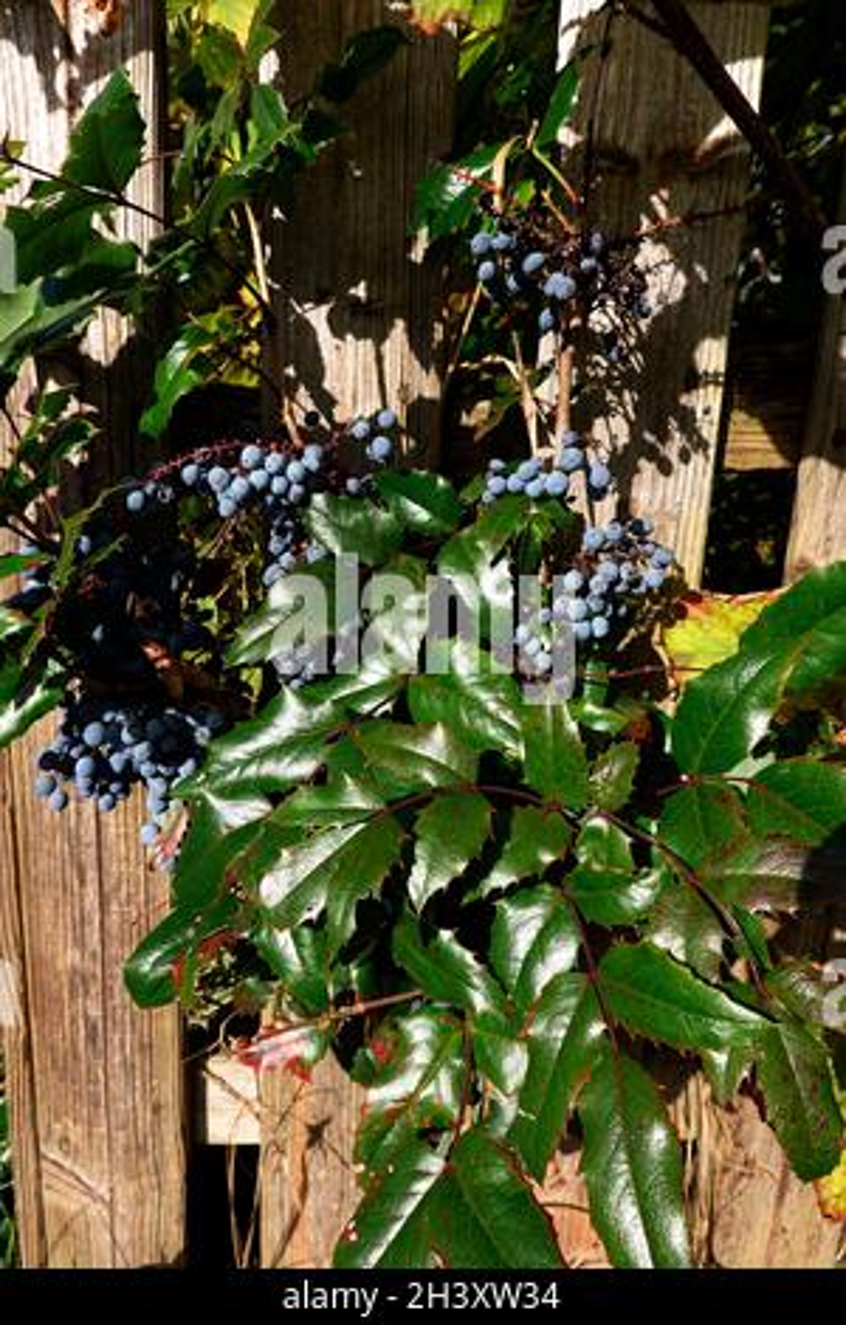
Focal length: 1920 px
**Let me check the distance from the yellowing leaf seen at (x=709, y=630) to the spot at pixel (x=647, y=336).**
135 millimeters

**How distant is the spot at pixel (x=91, y=232) from the cluster of blue berries seen at (x=167, y=613)?**
171 millimeters

**Say how far the spot at pixel (x=26, y=266) is from the spot at pixel (x=703, y=773).**
344 millimeters

**Depth of the cluster of blue berries seen at (x=167, y=613) from the viewer?**
859 millimeters

**Find the depth of the yellowing leaf seen at (x=709, y=630).**
866 millimeters

